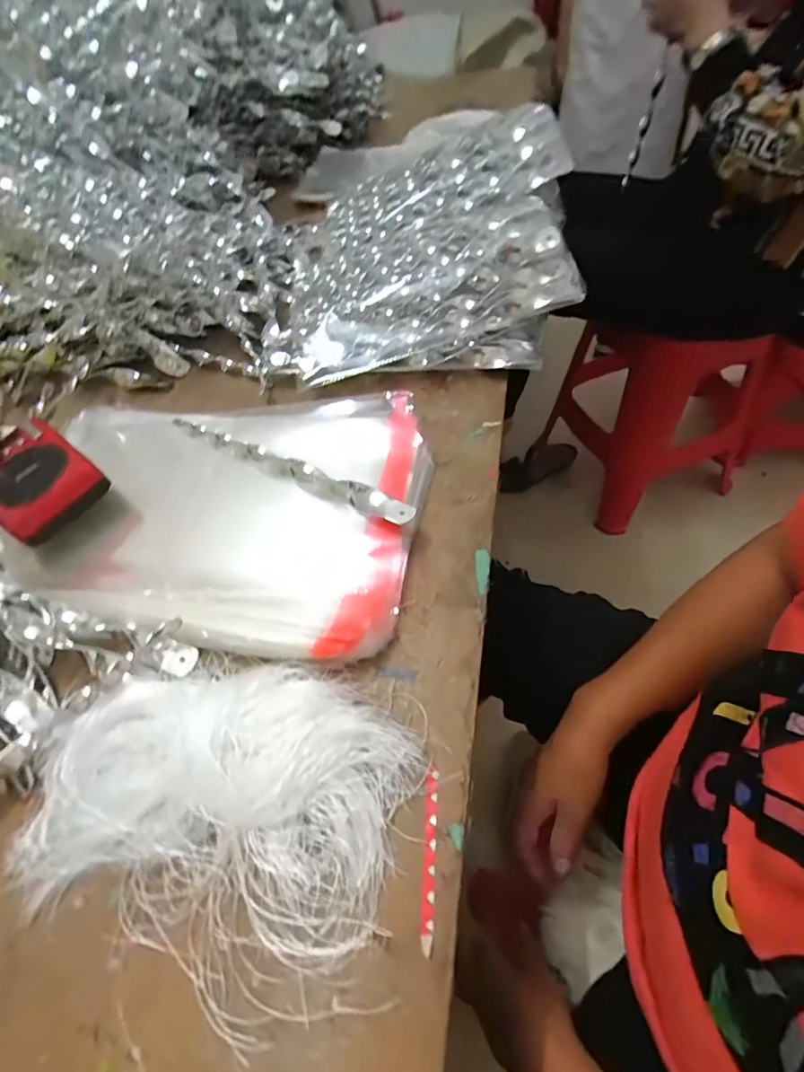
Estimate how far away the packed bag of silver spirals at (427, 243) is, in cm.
58.8
